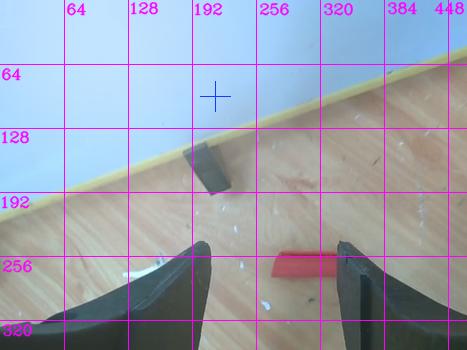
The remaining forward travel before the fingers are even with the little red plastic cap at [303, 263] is 23 millimetres.
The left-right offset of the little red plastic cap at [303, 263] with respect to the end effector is 14 millimetres to the right.
